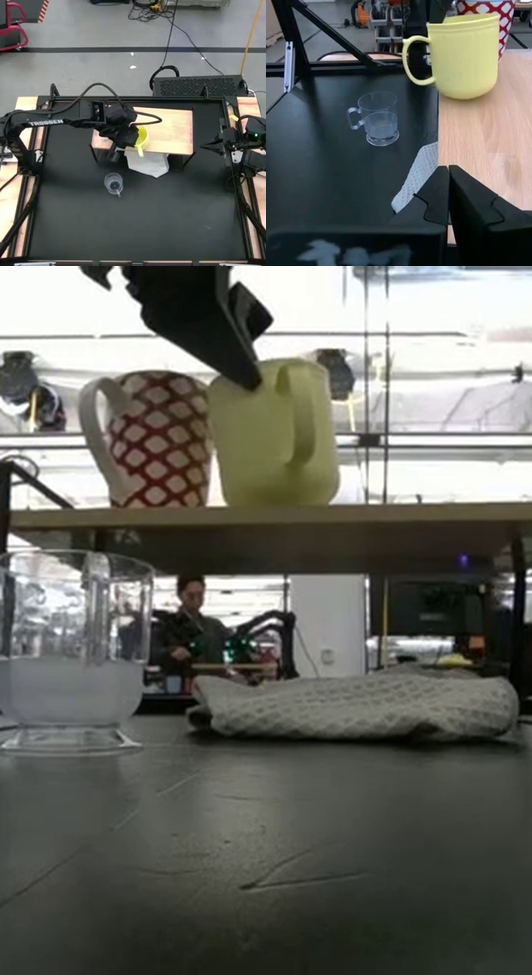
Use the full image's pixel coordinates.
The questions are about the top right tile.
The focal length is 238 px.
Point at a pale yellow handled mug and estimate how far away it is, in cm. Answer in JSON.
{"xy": [463, 55], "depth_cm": 26.8}
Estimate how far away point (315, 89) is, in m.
0.68
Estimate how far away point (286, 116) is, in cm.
56.8
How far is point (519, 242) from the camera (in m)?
0.04
